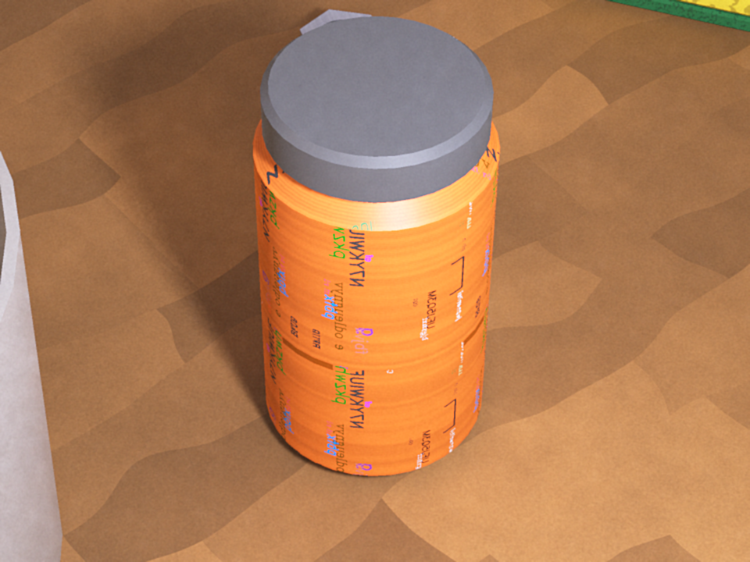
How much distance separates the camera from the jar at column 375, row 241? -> About 460 mm.
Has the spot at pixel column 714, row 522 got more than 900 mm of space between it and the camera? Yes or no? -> No.
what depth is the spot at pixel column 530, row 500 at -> About 527 mm.
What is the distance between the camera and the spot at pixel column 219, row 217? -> About 605 mm.
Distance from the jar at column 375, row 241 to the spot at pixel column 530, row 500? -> About 106 mm.
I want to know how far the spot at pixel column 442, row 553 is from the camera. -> About 515 mm.
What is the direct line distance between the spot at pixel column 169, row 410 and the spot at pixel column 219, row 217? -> About 81 mm.
